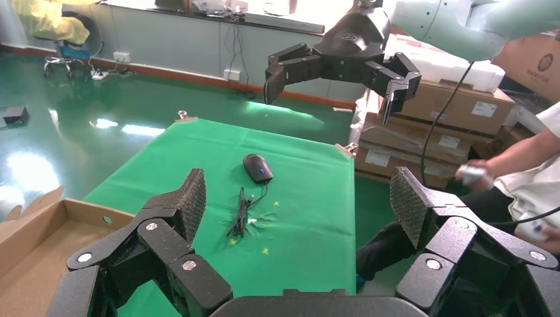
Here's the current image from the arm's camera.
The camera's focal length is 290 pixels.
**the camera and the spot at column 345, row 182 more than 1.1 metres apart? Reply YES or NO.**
NO.

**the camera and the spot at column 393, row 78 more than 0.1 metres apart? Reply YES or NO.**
YES.

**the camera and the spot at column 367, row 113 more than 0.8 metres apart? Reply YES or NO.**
YES.

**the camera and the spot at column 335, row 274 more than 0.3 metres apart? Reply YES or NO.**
YES.

